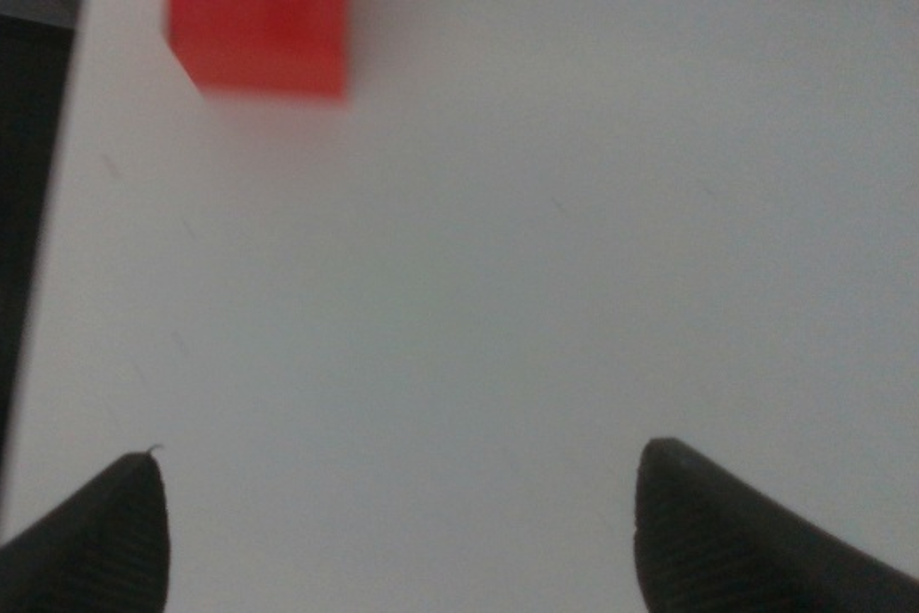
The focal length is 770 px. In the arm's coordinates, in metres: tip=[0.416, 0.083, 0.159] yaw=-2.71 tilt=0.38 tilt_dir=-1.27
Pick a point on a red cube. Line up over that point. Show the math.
Red cube: pixel (261, 48)
Spot straight below the gripper: (370, 388)
Offset right in the image ≈ -0.028 m
Offset up in the image ≈ 0.106 m
Image right, in the arm's axes = (cos(yaw), sin(yaw)) = (cos(-2.71), sin(-2.71)) = (-0.908, -0.418)
Image up, in the arm's axes = (-sin(yaw), cos(yaw)) = (0.418, -0.908)
Move = offset right × image right + offset up × image up = -0.028 × (-0.908, -0.418) + 0.106 × (0.418, -0.908) = (0.070, -0.085) m
New position = tip + move = (0.416, 0.083) + (0.070, -0.085) = (0.486, -0.002) m
Distance to move = √(0.070² + (-0.085)²) = 0.110 m
Lined up already (within 0.02 m)? 0.110 ≥ 0.02, so no
